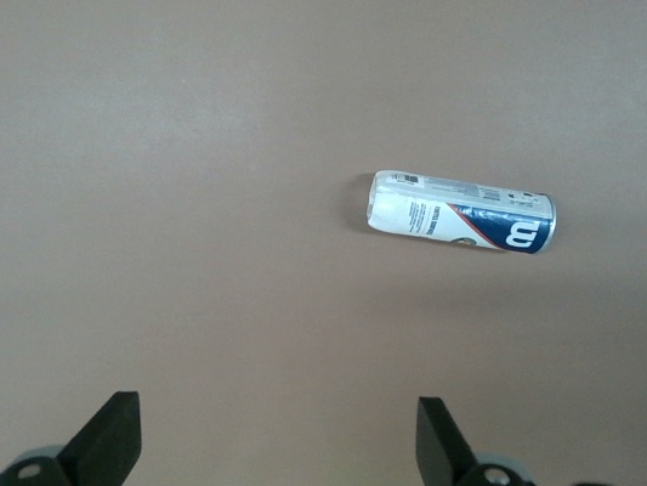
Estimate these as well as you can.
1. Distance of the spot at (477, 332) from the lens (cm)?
64.9
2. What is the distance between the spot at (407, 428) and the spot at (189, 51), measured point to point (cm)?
58.7
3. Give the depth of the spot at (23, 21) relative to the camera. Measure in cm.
57.4
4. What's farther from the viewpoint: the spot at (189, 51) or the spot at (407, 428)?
spot at (407, 428)
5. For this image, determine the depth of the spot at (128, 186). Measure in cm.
61.0
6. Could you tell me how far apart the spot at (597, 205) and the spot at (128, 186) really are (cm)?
61.5
